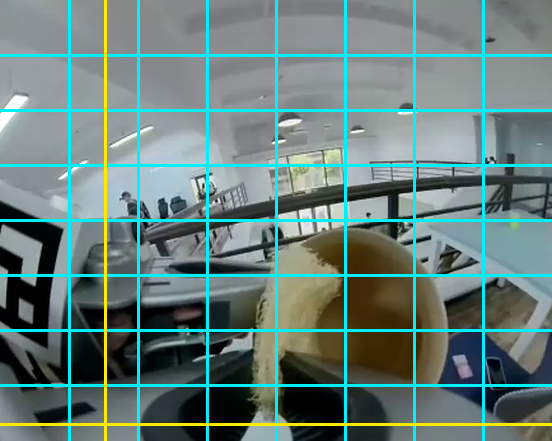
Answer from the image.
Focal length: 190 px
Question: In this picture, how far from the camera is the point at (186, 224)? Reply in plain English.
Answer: Along the camera's viewing axis, the point at (186, 224) is 973 millimeters out.

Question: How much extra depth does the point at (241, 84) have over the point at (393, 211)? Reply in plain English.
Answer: Seen from the camera, the point at (241, 84) lies further off than the point at (393, 211) by about 3011 millimeters.

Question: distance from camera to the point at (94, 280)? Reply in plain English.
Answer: The z-distance from the camera to the point at (94, 280) is 70 millimeters.

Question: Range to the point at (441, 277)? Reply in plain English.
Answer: Measured from the camera, the point at (441, 277) is 1349 millimeters away.

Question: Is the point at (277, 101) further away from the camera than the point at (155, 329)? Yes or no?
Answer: Yes.

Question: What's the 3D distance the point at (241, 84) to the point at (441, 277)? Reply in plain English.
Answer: The real-world distance between the point at (241, 84) and the point at (441, 277) is approximately 5041 millimeters.

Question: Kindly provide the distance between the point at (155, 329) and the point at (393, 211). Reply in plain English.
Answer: The point at (393, 211) lies at a distance from the point at (155, 329) of about 1247 millimeters.

